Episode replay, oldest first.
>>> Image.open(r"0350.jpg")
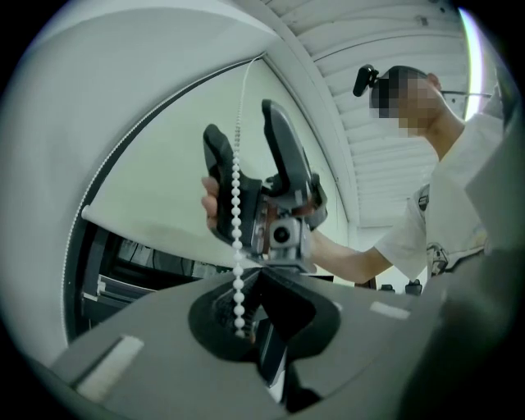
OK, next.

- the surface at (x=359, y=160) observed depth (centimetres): 144.0
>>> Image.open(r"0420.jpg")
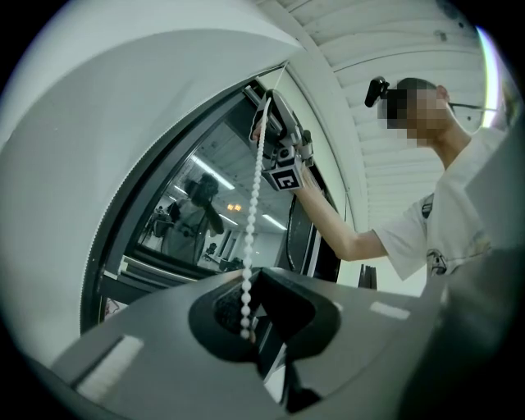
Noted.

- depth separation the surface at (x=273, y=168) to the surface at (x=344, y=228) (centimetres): 6.3
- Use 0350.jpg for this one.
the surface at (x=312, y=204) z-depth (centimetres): 14.3
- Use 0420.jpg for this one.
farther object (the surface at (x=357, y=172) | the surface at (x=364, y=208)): surface at (x=364, y=208)
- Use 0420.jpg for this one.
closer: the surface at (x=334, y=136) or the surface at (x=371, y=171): surface at (x=334, y=136)
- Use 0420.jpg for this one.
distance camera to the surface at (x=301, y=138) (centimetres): 22.4
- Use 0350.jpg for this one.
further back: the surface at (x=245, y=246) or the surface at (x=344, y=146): surface at (x=344, y=146)
